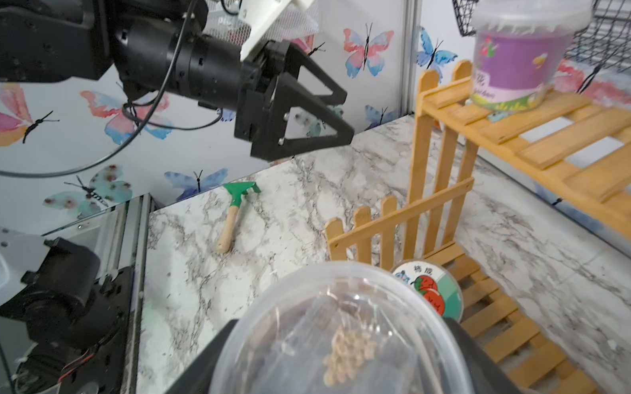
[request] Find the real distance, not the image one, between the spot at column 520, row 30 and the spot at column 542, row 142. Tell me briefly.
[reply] approx 6.9 cm
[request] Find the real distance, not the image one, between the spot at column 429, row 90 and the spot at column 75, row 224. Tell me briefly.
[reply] approx 74.4 cm
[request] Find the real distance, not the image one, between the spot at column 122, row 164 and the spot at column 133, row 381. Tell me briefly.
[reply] approx 41.3 cm
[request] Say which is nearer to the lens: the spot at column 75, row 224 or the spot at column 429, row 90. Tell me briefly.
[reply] The spot at column 429, row 90 sits closer.
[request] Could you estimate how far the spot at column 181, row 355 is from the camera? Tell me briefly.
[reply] That's 39.8 cm.
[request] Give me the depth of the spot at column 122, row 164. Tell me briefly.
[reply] It's roughly 61.3 cm from the lens.
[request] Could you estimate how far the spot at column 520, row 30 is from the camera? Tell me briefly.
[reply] Roughly 15.5 cm.
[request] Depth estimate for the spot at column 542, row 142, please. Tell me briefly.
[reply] Approximately 16.6 cm.
